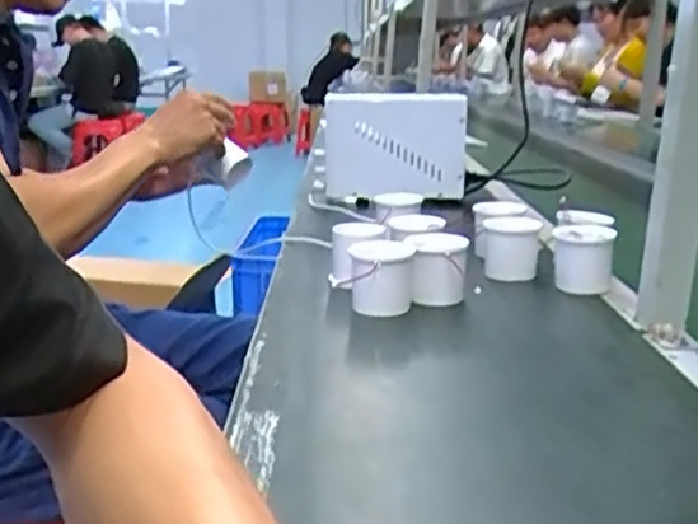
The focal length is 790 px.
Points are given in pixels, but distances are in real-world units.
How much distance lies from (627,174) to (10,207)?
1615mm

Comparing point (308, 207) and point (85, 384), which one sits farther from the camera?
point (308, 207)

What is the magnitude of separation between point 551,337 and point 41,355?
0.42 meters

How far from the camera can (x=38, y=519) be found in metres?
0.88

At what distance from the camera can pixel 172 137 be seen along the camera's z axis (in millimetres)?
895

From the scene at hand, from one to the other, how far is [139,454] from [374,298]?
39.9 cm

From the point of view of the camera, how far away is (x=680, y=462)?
0.44m

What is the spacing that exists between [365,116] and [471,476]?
0.77m

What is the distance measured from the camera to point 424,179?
1.14m

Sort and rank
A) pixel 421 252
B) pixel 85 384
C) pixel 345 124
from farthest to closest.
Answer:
pixel 345 124
pixel 421 252
pixel 85 384

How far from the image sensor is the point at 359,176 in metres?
1.14

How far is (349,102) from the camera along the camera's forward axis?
110.0 cm

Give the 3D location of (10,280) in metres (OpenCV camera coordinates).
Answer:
(-0.122, 0.007, 0.286)

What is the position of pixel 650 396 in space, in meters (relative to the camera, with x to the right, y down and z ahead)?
(0.199, 0.089, 0.520)

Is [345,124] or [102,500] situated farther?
[345,124]

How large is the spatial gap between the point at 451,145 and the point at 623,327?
51.0 centimetres

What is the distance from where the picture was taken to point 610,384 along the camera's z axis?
0.54m

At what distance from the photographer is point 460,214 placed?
3.629ft

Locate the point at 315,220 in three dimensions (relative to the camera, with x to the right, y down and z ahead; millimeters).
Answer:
(-47, -58, 1115)

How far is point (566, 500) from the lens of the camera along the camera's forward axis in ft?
1.32

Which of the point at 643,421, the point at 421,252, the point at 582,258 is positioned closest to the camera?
the point at 643,421

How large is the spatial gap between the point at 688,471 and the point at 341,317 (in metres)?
0.32
